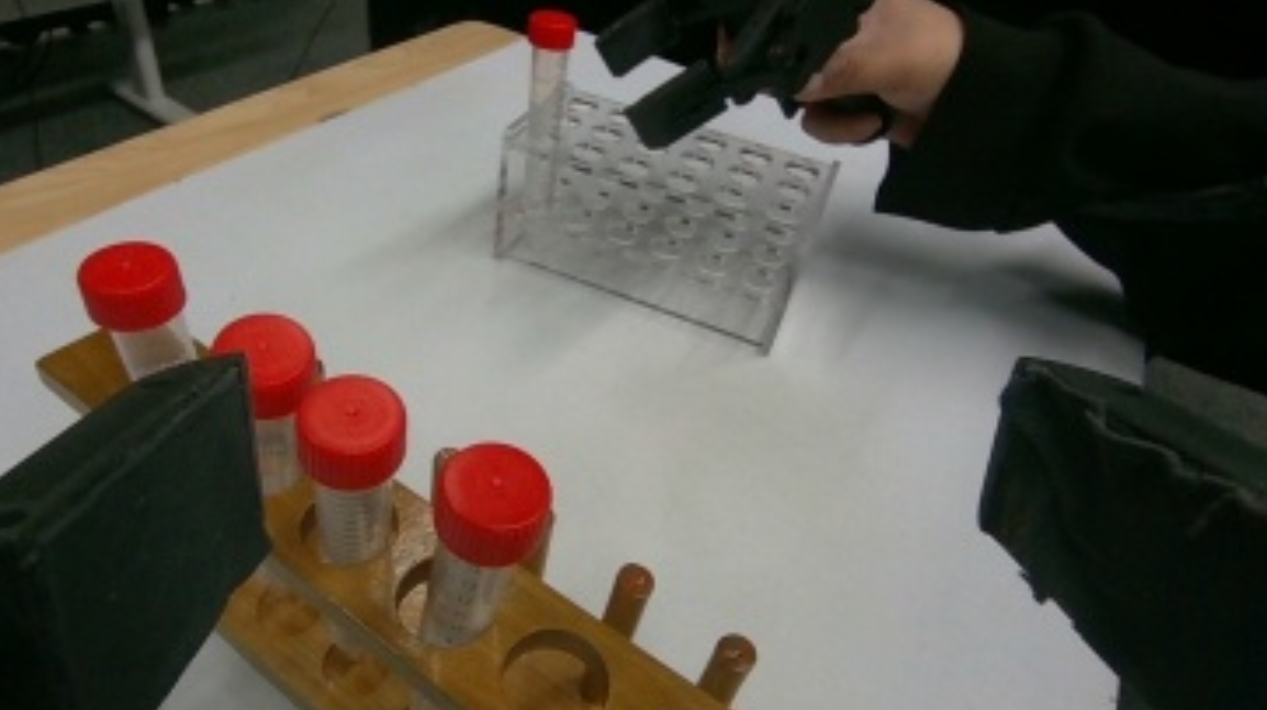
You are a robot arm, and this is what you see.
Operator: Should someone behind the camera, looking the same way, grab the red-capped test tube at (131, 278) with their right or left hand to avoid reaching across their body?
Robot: left
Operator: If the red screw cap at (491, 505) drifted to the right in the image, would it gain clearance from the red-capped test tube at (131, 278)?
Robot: yes
